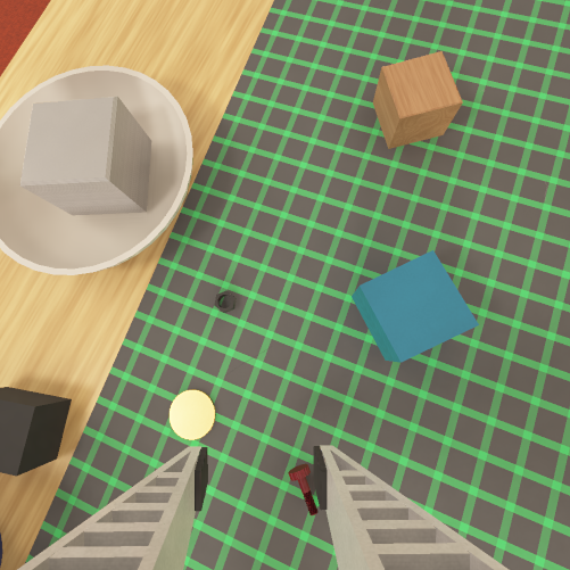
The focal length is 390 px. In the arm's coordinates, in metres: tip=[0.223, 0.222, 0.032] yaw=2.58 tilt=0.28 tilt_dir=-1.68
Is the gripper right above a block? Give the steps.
Block: pixel (413, 308)
Where the gripper would land: (276, 428)
Error right in the image ~ 0.060 m
Error up in the image ~ 0.052 m
Image right, in the arm's axes = (cos(yaw), sin(yaw)) = (cos(2.58), sin(2.58)) = (-0.846, 0.533)
Image up, in the arm's axes = (-sin(yaw), cos(yaw)) = (-0.533, -0.846)
Move = error right * image right + error up * image up = 0.060 * (-0.846, 0.533) + 0.052 * (-0.533, -0.846) = (-0.078, -0.012) m
Target = tip + move = (0.223, 0.222) + (-0.078, -0.012) = (0.145, 0.210) m
Distance to move = sqrt((-0.078)**2 + (-0.012)**2) = 0.079 m
Lined up (within 0.02 m)? 0.079 >= 0.02, so no
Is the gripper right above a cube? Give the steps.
Cube: pixel (415, 99)
Where the gripper would land: (276, 428)
Error right in the image ~ 0.070 m
Error up in the image ~ 0.150 m
Image right, in the arm's axes = (cos(yaw), sin(yaw)) = (cos(2.58), sin(2.58)) = (-0.846, 0.533)
Image up, in the arm's axes = (-sin(yaw), cos(yaw)) = (-0.533, -0.846)
Move = error right * image right + error up * image up = 0.070 * (-0.846, 0.533) + 0.150 * (-0.533, -0.846) = (-0.139, -0.090) m
Target = tip + move = (0.223, 0.222) + (-0.139, -0.090) = (0.084, 0.132) m
Distance to move = sqrt((-0.139)**2 + (-0.090)**2) = 0.166 m
Lined up (within 0.02 m)? 0.166 >= 0.02, so no
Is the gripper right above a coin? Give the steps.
Coin: pixel (192, 414)
Where the gripper would land: (276, 428)
Error right in the image ~ -0.040 m
Error up in the image ~ 0.005 m
Image right, in the arm's axes = (cos(yaw), sin(yaw)) = (cos(2.58), sin(2.58)) = (-0.846, 0.533)
Image up, in the arm's axes = (-sin(yaw), cos(yaw)) = (-0.533, -0.846)
Move = error right * image right + error up * image up = -0.040 * (-0.846, 0.533) + 0.005 * (-0.533, -0.846) = (0.031, -0.026) m
Target = tip + move = (0.223, 0.222) + (0.031, -0.026) = (0.254, 0.196) m
Distance to move = sqrt(0.031**2 + (-0.026)**2) = 0.040 m
Lined up (within 0.02 m)? 0.040 >= 0.02, so no
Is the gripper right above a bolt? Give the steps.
Bolt: pixel (304, 486)
Where the gripper would land: (276, 428)
Error right in the image ~ 0.013 m
Error up in the image ~ -0.023 m
Image right, in the arm's axes = (cos(yaw), sin(yaw)) = (cos(2.58), sin(2.58)) = (-0.846, 0.533)
Image up, in the arm's axes = (-sin(yaw), cos(yaw)) = (-0.533, -0.846)
Move = error right * image right + error up * image up = 0.013 * (-0.846, 0.533) + (-0.023) * (-0.533, -0.846) = (0.001, 0.026) m
Target = tip + move = (0.223, 0.222) + (0.001, 0.026) = (0.224, 0.248) m
Distance to move = sqrt(0.001**2 + 0.026**2) = 0.026 m
Lined up (within 0.02 m)? 0.026 >= 0.02, so no
